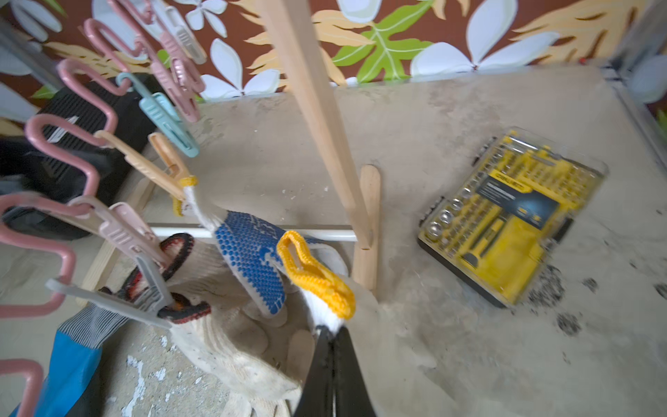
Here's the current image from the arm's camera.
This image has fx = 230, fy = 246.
i need the depth for the blue-dotted glove @ (252, 252)
A rough figure will do. Answer: 207 mm
What distance separates the point at (526, 341) from the camera? A rough figure will do. Answer: 230 mm
How far into the scene is the yellow cuff @ (318, 285), counting from the camera? A rough figure will do. Answer: 101 mm
What's the camera depth reading for the point at (524, 270)? A rough figure will do. Answer: 233 mm
Distance of the point at (351, 201) from the lens? A rough figure will do. Answer: 203 mm
How far do you reckon the yellow cuff @ (318, 285) is from the point at (426, 43)? A rough figure will do. Answer: 480 mm
If I'm looking through this camera, how far away is the point at (312, 221)? A rough figure will do. Answer: 344 mm
Tell me if the point at (550, 25) is beyond 930 mm from the camera. Answer: Nope
